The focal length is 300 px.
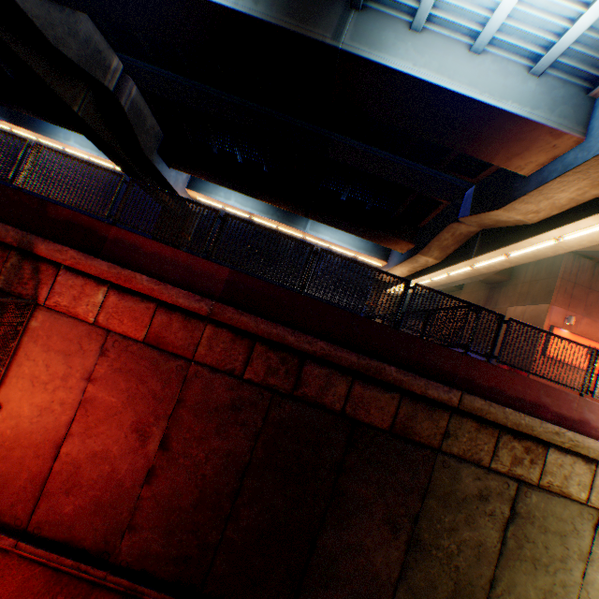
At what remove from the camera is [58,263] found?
22.8 ft

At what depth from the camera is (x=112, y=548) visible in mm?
6516

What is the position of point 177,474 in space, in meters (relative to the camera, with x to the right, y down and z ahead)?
(-2.73, 3.92, 6.69)

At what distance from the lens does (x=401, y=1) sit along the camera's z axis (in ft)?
26.0

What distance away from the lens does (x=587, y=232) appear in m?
9.44

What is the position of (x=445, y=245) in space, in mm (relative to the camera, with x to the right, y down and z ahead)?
(8177, -3004, 16719)

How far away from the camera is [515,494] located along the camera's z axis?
6.91 metres

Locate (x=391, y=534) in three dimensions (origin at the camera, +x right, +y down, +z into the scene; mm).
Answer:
(2075, 5299, 6742)

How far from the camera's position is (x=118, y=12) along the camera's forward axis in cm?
966

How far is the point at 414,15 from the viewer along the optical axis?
8.24m

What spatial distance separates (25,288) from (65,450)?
12.4 feet

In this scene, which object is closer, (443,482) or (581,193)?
(443,482)

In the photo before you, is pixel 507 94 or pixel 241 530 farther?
pixel 507 94

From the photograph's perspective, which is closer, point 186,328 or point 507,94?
point 186,328

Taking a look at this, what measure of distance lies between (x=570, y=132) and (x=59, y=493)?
51.1ft

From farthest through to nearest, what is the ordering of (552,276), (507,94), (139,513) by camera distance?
(552,276) → (507,94) → (139,513)

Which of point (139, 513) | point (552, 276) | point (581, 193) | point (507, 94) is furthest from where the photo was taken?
point (552, 276)

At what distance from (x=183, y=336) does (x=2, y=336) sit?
364cm

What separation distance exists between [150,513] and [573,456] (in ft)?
31.9

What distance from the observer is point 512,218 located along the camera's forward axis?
37.7 feet

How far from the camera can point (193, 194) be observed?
25375 millimetres

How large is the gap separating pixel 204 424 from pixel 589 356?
9.70 metres

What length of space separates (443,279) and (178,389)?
1748 cm
